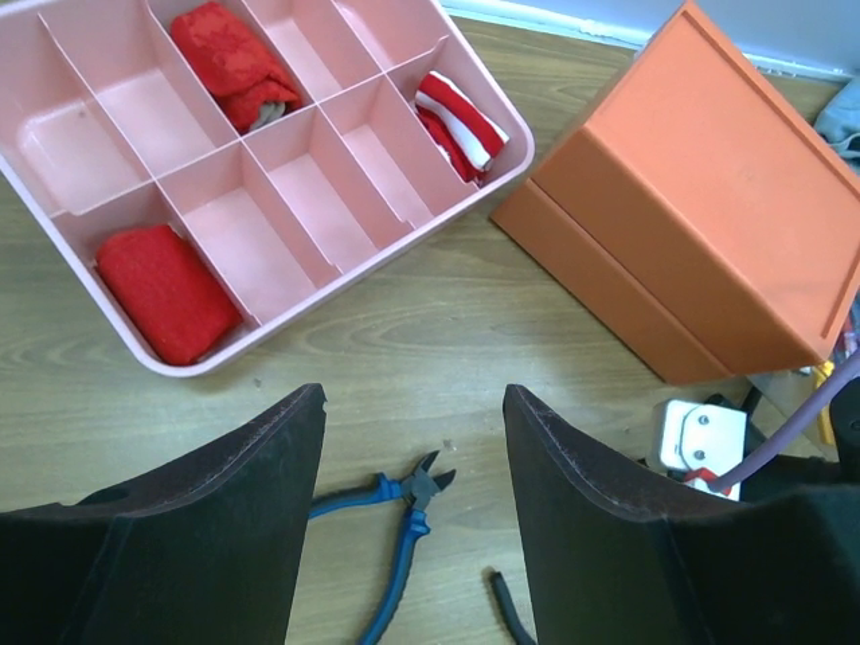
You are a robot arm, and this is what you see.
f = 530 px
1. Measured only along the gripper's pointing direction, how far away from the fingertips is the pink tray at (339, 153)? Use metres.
0.257
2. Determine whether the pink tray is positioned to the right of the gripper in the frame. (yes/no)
No.
